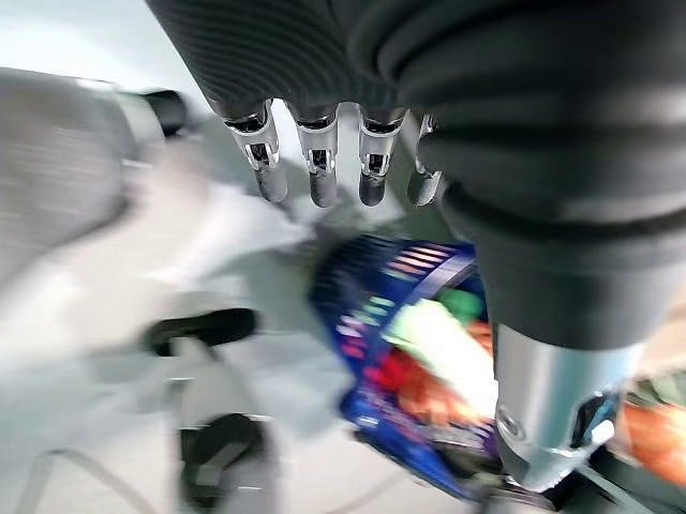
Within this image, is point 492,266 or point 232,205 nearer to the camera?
point 492,266

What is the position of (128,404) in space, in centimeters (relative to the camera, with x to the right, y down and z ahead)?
(-41.4, 23.9, 63.2)

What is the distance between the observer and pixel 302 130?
0.490ft

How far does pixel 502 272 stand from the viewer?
6.2 cm

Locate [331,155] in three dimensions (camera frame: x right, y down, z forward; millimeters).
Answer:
(-9, -62, 172)

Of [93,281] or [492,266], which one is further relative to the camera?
[93,281]

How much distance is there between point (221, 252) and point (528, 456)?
61.4 centimetres

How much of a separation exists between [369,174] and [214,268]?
20.32 inches

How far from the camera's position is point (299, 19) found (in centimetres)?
6.4

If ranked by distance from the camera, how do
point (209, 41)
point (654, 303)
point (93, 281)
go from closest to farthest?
point (654, 303) < point (209, 41) < point (93, 281)

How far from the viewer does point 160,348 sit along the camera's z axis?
0.58 meters

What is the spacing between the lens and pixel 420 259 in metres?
0.43

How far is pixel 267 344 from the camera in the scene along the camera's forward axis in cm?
72.1

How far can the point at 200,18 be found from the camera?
0.07m

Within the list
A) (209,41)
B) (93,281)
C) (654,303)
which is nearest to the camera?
(654,303)

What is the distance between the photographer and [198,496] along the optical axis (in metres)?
0.29

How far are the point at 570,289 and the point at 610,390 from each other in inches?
1.04

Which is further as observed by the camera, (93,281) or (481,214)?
(93,281)

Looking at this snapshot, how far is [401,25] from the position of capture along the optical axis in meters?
0.05

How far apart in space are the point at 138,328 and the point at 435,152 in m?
0.67

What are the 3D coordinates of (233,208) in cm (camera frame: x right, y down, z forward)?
(-20.9, -12.4, 60.4)

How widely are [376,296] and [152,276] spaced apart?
39.9 centimetres

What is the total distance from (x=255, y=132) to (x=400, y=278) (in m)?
0.32
